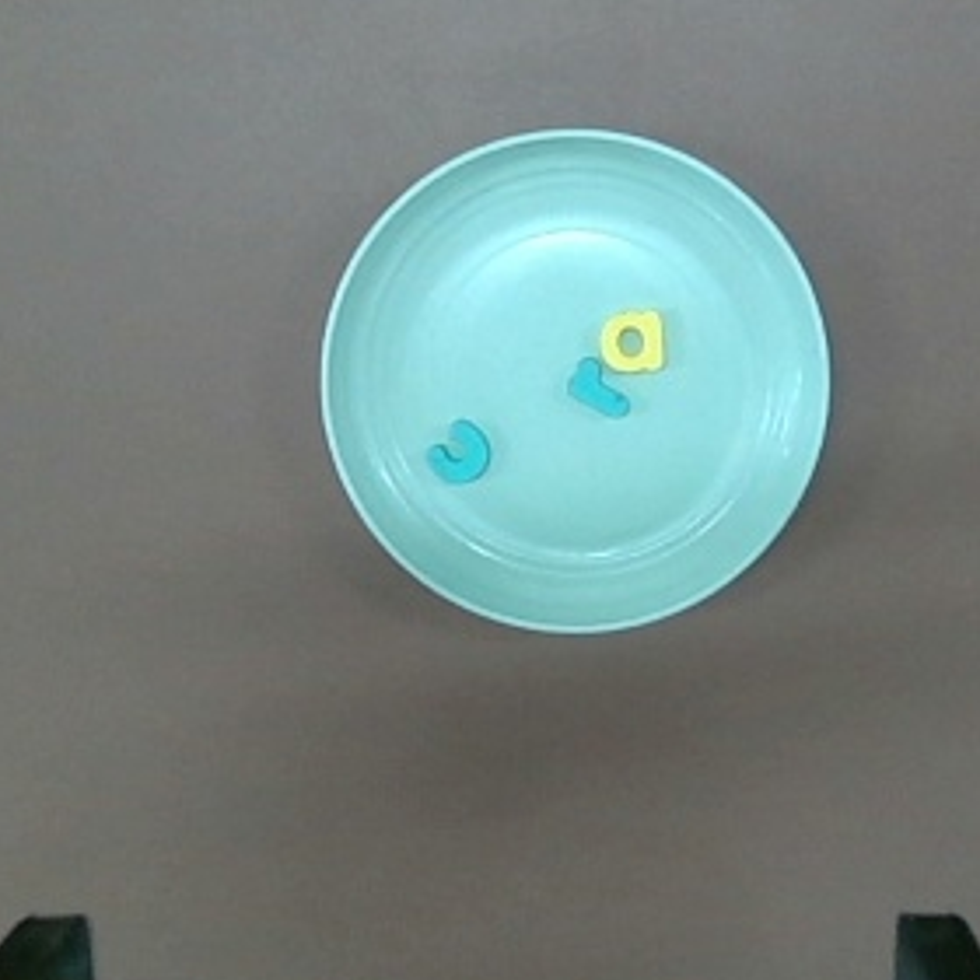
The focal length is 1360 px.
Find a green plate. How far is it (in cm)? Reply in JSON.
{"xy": [624, 495], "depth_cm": 55.2}
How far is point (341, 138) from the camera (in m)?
0.536
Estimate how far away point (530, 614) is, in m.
0.543
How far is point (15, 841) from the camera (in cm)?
57.9
